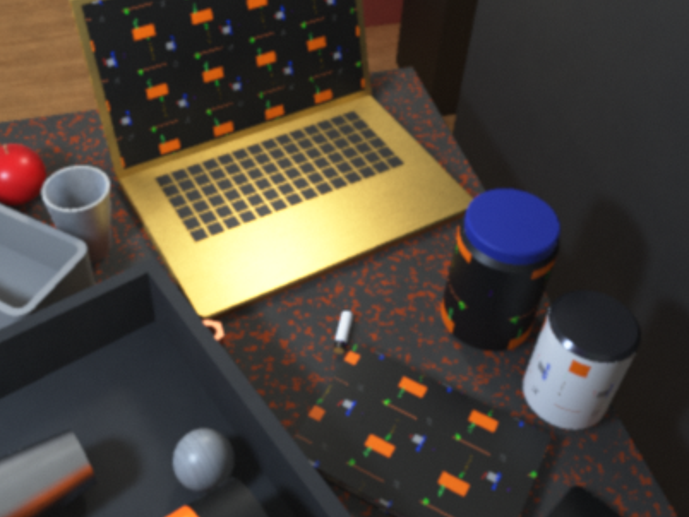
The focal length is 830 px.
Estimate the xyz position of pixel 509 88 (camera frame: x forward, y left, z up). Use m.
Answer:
(1.039, -0.205, 0.213)

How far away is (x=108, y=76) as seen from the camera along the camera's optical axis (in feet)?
2.826

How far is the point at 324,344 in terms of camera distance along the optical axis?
802 millimetres

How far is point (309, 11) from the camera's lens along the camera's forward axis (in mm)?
951

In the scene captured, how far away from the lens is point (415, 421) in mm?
739

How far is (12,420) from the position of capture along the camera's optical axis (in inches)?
28.48

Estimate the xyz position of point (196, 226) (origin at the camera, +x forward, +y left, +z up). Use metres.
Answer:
(0.876, 0.158, 0.034)

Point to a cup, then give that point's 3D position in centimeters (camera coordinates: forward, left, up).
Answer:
[79,194], at (84.1, 27.3, 6.6)

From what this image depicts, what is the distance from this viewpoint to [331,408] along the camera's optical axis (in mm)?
742

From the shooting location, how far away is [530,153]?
3.345ft

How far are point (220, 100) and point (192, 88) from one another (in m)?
0.038

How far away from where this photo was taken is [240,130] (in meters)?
0.972
